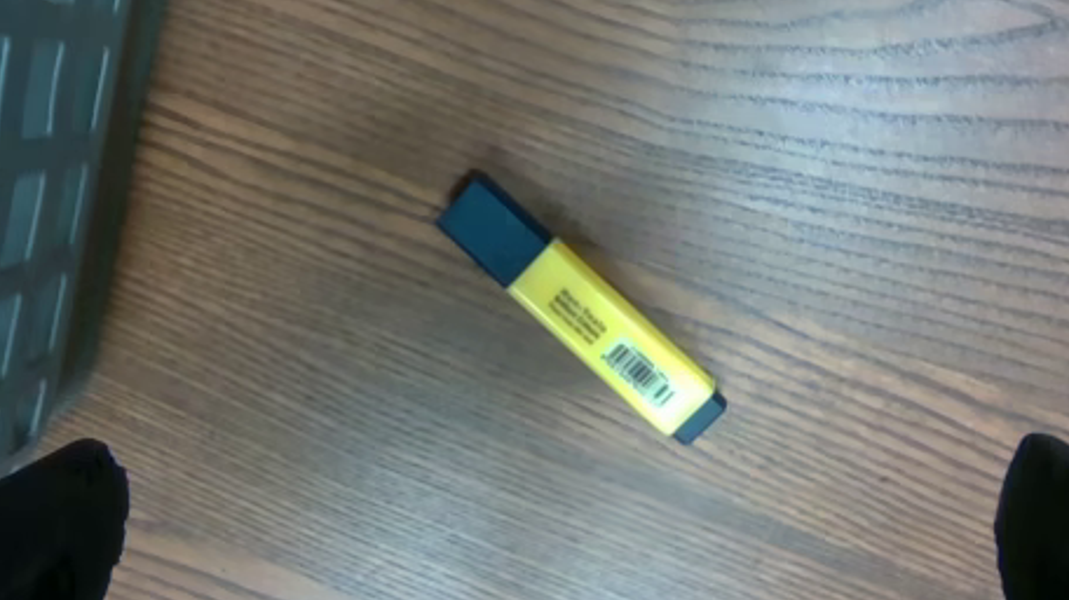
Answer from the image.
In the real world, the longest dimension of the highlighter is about 0.114 m.
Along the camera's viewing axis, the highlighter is 0.253 m out.
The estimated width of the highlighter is 0.024 m.
